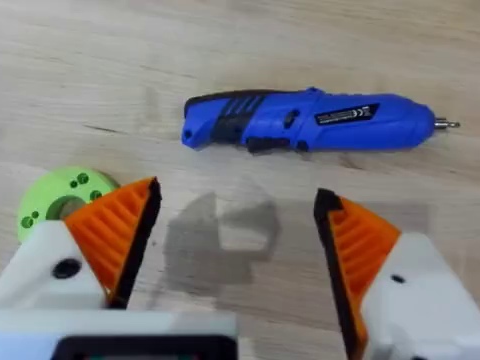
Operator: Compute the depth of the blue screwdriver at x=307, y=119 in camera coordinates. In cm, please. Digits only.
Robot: 28.5
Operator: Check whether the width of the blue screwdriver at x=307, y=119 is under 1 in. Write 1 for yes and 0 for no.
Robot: 0
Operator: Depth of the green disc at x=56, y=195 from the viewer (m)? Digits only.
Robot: 0.306
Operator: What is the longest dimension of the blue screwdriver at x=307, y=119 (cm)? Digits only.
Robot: 19.8
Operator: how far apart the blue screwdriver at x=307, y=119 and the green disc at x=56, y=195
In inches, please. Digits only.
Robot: 8.5
